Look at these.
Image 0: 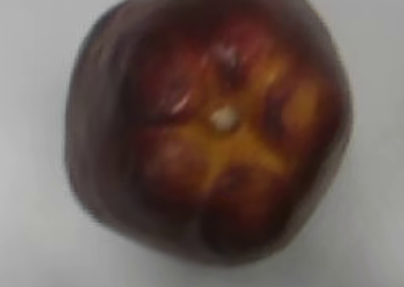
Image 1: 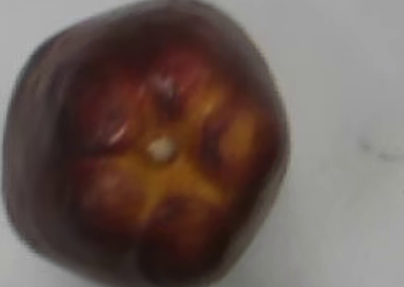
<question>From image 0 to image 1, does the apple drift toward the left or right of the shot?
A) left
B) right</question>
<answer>A)</answer>
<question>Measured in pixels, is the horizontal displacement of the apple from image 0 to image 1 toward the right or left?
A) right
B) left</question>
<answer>B)</answer>
